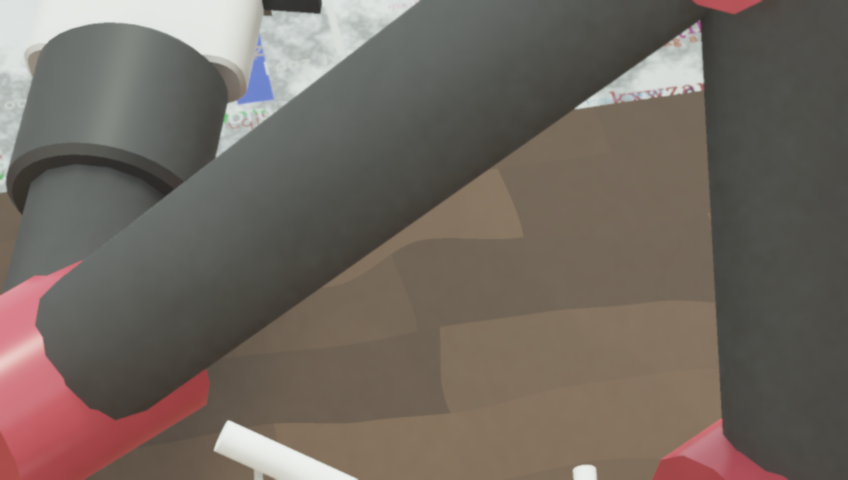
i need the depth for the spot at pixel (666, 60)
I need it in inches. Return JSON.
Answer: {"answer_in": 102.6}
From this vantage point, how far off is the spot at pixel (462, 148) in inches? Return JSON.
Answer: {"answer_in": 33.5}
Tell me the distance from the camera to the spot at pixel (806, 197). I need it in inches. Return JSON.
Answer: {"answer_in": 32.9}
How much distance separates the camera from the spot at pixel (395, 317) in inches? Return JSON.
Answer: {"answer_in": 45.3}
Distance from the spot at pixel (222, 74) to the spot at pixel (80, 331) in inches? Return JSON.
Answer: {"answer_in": 5.7}
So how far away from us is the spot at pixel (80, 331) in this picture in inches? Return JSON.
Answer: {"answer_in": 37.0}
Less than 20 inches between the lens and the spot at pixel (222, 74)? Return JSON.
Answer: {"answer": false}
